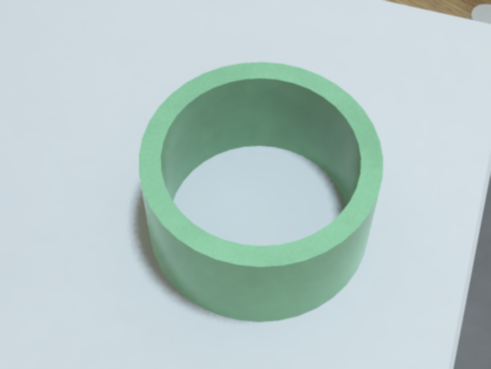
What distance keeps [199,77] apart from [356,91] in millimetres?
90

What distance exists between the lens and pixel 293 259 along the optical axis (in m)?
0.331

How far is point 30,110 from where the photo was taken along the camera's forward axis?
42.5cm

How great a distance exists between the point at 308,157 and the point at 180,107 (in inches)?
2.79

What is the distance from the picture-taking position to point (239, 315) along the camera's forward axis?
0.366 meters

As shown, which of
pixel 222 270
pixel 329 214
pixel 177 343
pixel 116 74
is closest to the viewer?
pixel 222 270

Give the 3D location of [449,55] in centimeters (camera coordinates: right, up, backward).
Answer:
(9.7, 6.1, -44.2)

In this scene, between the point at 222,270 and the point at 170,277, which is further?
the point at 170,277

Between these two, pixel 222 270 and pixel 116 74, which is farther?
pixel 116 74

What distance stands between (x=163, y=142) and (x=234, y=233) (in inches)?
2.23

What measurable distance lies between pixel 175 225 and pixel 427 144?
13.6cm

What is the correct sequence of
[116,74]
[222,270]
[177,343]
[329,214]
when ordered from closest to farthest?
1. [222,270]
2. [177,343]
3. [329,214]
4. [116,74]

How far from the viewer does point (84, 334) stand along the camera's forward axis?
367 mm

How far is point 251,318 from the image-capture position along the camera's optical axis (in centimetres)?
36.7

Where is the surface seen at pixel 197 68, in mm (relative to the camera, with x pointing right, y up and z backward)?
(-23, 54, -438)

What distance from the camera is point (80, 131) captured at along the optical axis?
0.418 m

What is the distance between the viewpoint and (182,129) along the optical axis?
1.230 feet

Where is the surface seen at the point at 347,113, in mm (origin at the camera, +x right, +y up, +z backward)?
(40, 28, -365)

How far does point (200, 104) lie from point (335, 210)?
0.075 metres

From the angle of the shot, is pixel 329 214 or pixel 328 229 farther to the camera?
pixel 329 214

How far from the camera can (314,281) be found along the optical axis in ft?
1.148

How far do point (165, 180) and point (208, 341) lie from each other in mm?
66

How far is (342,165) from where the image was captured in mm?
387
